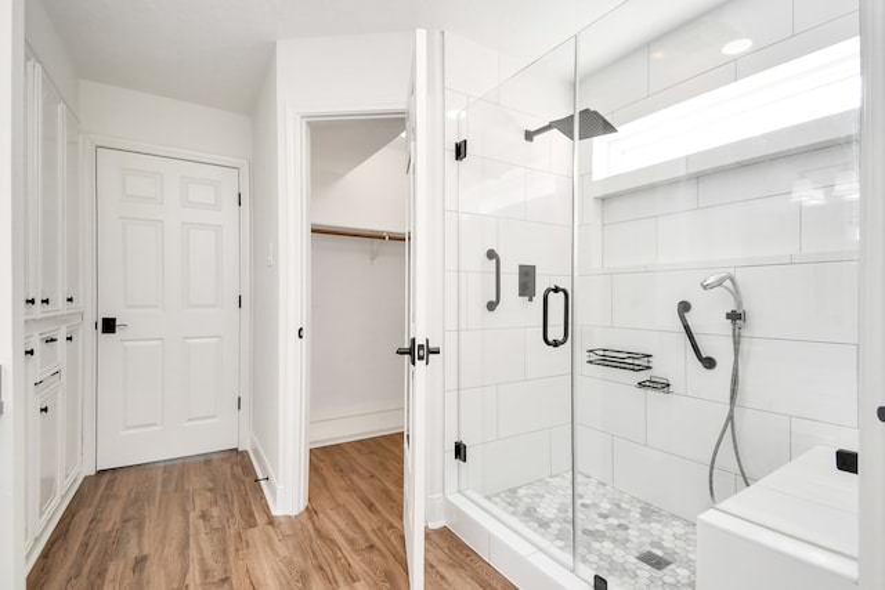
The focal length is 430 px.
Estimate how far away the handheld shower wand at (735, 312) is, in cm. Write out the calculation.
Edge pixels: (704, 278), (743, 325)
Physical size ≈ 23.0 cm
Size in pixels = √((743 − 704)² + (325 − 278)²) = 61 px
Depth = focal length × physical size ÷ size in pixels = 430 × 23.0 ÷ 61 = 162.1 cm
